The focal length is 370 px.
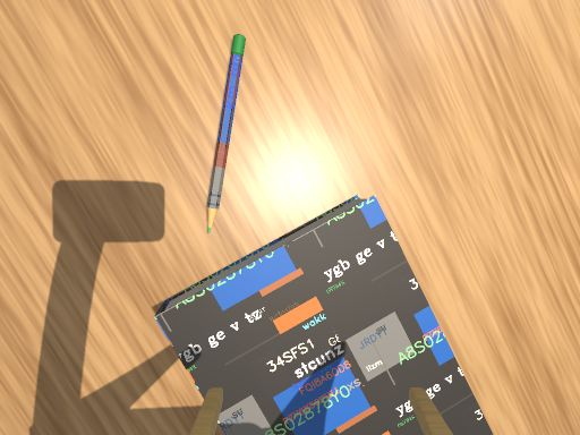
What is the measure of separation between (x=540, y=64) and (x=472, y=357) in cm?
20.5

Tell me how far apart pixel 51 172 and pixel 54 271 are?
0.058m

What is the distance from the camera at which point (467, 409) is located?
228 millimetres

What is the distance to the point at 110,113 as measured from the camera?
0.719 ft

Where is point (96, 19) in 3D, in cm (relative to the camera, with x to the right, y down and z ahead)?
(-11.1, -11.3, 21.5)

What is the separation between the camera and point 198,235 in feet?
0.758

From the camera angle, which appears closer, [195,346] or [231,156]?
[195,346]

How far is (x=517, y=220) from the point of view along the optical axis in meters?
0.258

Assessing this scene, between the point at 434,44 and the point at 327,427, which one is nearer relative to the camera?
the point at 327,427

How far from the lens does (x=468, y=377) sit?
0.262 metres

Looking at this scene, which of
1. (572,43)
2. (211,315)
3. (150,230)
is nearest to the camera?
(211,315)

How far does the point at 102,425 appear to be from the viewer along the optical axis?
0.231 meters

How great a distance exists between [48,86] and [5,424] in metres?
0.201

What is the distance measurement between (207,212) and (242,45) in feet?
0.329

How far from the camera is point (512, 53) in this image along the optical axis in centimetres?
24.9

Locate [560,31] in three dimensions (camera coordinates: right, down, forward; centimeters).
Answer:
(18.2, -12.6, 25.3)

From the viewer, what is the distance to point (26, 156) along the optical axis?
215 mm
